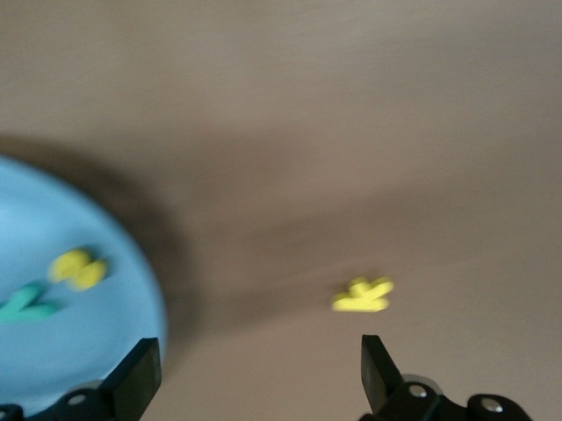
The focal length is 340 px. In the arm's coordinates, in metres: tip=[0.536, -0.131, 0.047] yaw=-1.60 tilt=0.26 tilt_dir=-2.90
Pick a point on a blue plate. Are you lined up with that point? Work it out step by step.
Blue plate: pixel (73, 319)
Where the gripper would land: (260, 281)
Gap right in the picture ≈ -0.119 m
Gap up in the picture ≈ -0.016 m
Picture right, in the arm's axes = (cos(yaw), sin(yaw)) = (cos(-1.60), sin(-1.60)) = (-0.029, -1.000)
Picture up, in the arm's axes = (-sin(yaw), cos(yaw)) = (1.000, -0.029)
Move = gap right · picture right + gap up · picture up = -0.119 · (-0.029, -1.000) + (-0.016) · (1.000, -0.029) = (-0.013, 0.119) m
Goal = tip + move = (0.536, -0.131) + (-0.013, 0.119) = (0.523, -0.012) m
Length of the move = √((-0.013)² + 0.119²) = 0.120 m
Lined up (within 0.02 m)? 0.120 ≥ 0.02, so no
